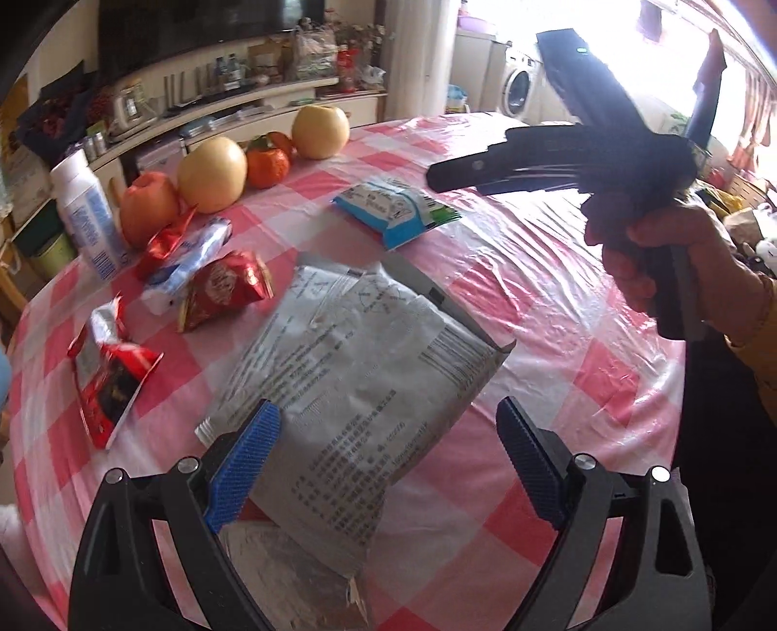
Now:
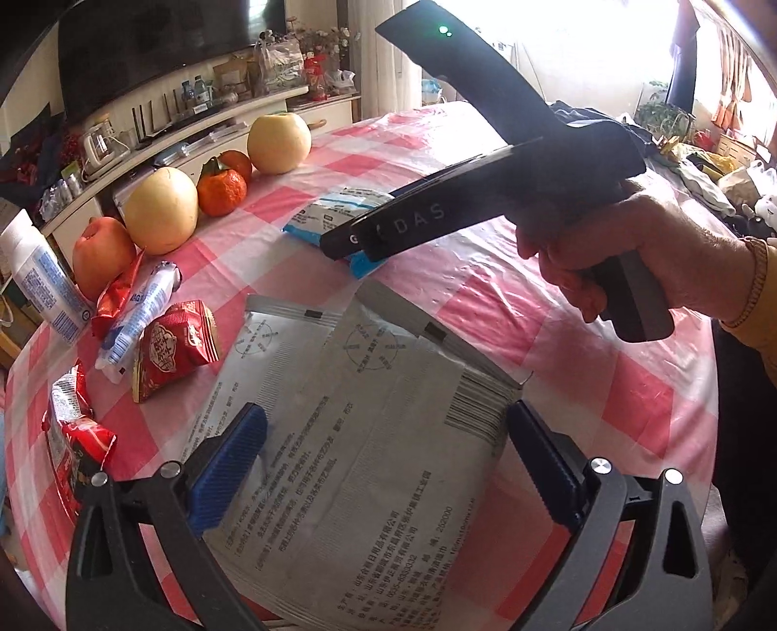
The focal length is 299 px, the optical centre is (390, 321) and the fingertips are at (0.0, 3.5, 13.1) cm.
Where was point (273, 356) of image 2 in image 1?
[324, 297]
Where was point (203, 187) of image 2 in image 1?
[251, 160]
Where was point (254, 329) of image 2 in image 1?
[307, 278]
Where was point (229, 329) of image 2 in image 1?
[280, 277]
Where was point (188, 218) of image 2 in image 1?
[237, 184]
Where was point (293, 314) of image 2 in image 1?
[338, 271]
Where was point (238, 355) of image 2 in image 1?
[293, 295]
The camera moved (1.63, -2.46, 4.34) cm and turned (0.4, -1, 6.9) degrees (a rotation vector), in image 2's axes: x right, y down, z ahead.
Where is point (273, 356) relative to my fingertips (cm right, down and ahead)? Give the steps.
In image 1: (324, 297)
Lens distortion: too large to triangulate
Depth by eye: about 13.3 cm
Right of the camera: about -5.5 cm
Down from the camera: about 1.7 cm
Offset = (right, down, depth) - fingertips = (-5.5, 1.7, 13.3) - (0.0, 3.5, 13.1) = (-5.5, -1.8, 0.2) cm
Between the fingers? no
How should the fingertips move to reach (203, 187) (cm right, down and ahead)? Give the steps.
In image 1: (251, 160)
Lens distortion: too large to triangulate
Depth by eye: about 22.8 cm
Right of the camera: about -18.3 cm
Down from the camera: about -13.0 cm
Offset = (right, down, depth) - fingertips = (-18.3, -13.0, 22.8) - (0.0, 3.5, 13.1) = (-18.3, -16.5, 9.7) cm
Between the fingers? no
